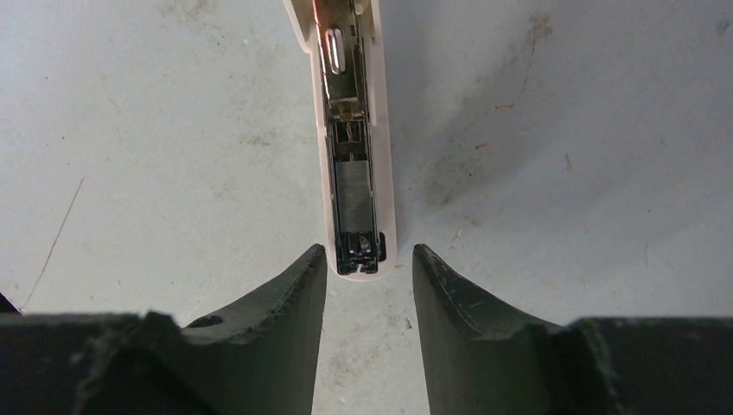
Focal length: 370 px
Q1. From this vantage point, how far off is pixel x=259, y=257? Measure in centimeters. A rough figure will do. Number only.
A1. 17

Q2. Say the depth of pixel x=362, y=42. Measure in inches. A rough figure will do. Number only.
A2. 5

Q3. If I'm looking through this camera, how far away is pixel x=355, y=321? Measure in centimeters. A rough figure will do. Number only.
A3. 17

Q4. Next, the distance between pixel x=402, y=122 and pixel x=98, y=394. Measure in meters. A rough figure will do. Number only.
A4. 0.14

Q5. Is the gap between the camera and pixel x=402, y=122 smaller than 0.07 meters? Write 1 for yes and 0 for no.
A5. 0

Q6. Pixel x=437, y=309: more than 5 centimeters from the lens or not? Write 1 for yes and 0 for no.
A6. 1

